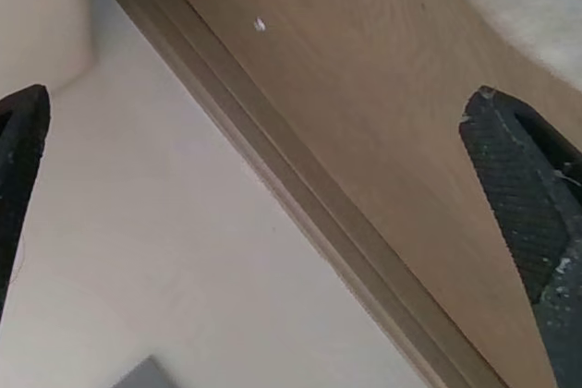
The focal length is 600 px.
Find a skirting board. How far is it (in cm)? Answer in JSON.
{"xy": [409, 315], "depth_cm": 71.1}
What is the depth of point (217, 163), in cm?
73.3
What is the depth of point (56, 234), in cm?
70.5
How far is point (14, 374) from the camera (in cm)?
68.4
